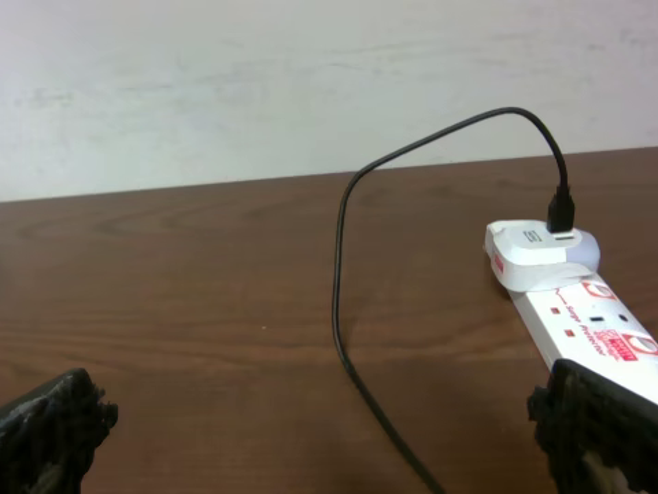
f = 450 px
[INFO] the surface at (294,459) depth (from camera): 267 millimeters
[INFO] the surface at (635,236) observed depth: 423 millimeters
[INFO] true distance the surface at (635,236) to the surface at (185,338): 417 millimeters
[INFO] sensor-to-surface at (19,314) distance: 418 millimeters
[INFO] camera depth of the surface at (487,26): 526 millimeters
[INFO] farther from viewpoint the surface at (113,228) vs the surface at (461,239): the surface at (113,228)
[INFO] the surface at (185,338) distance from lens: 367 millimeters
